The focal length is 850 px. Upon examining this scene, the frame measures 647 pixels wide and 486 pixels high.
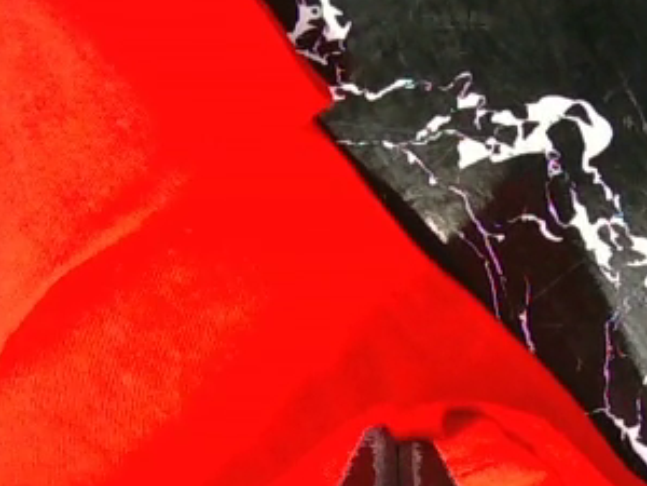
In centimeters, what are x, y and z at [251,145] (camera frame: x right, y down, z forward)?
(-1.5, -2.1, 19.1)

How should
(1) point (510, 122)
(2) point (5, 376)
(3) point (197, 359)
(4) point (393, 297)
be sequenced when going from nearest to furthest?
(1) point (510, 122) → (4) point (393, 297) → (3) point (197, 359) → (2) point (5, 376)

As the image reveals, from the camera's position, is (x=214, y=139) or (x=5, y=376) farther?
(x=5, y=376)

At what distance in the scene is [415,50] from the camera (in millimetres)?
172

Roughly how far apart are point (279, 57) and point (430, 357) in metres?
0.074

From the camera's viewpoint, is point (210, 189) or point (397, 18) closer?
point (397, 18)

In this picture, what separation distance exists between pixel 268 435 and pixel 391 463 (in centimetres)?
9.9

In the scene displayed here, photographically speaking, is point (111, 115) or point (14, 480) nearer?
point (111, 115)

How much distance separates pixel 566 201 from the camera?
17.3cm

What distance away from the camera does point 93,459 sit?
0.802 feet

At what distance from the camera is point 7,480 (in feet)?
0.856

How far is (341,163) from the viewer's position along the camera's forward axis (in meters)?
0.186

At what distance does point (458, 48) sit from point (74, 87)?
0.087 meters

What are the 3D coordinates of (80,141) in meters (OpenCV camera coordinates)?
(-0.055, -0.023, 0.204)

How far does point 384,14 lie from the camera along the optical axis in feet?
0.563

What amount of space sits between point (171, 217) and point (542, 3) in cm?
9.6

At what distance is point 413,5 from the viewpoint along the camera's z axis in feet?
0.555

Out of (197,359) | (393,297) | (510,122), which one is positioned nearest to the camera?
(510,122)

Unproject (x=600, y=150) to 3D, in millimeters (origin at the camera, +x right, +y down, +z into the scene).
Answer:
(55, -19, 167)

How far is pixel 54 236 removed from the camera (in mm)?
217

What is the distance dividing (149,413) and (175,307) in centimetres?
3.6

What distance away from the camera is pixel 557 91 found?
166mm

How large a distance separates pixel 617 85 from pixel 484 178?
0.032m
